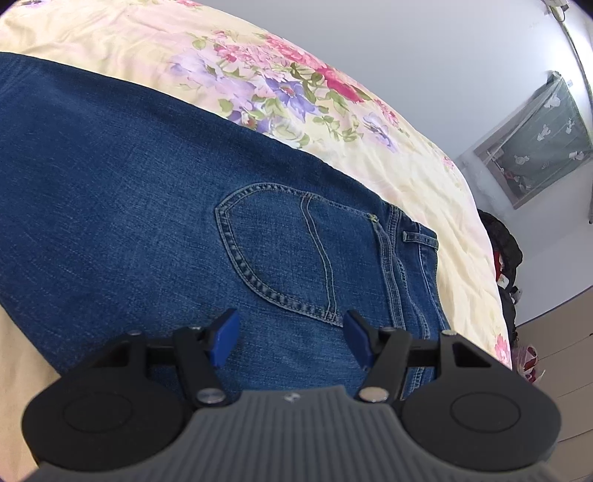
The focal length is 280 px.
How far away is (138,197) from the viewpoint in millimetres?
184

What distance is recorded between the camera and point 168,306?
15.5 cm

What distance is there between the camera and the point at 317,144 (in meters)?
0.356

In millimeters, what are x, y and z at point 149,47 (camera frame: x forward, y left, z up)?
(282, 211, 296)

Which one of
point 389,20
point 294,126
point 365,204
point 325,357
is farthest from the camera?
point 389,20

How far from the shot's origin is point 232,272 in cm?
19.4

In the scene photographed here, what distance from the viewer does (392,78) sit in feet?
4.548

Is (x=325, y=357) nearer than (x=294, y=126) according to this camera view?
Yes

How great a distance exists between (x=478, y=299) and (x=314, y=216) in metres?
0.347

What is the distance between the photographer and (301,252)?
229 mm

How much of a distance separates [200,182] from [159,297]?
112 millimetres

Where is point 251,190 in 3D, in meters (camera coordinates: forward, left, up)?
(0.245, 0.039, 0.053)

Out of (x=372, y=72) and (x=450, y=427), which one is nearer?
(x=450, y=427)

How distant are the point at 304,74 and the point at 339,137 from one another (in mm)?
180

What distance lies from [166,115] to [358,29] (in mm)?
1559

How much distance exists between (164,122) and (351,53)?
1.565m

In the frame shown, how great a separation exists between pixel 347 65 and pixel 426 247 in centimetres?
154.4

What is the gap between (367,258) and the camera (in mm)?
257

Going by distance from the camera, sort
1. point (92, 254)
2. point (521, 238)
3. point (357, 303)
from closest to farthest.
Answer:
point (92, 254)
point (357, 303)
point (521, 238)

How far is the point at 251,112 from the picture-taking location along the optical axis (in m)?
0.319

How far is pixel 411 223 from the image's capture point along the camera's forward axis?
0.318 metres

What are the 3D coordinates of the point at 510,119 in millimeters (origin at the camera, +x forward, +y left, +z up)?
(1339, -1514, 916)

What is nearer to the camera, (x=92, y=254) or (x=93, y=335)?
(x=93, y=335)
